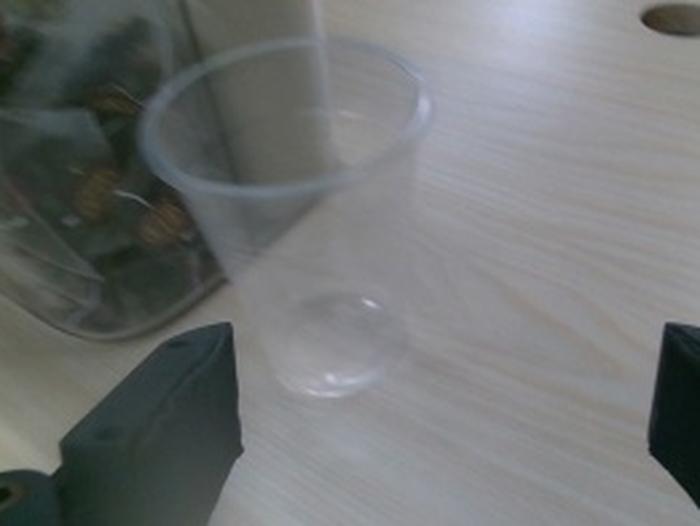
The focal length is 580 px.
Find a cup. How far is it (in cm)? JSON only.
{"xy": [320, 87], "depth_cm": 16.9}
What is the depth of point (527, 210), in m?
0.25
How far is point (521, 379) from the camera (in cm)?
19.9
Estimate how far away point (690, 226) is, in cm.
24.0
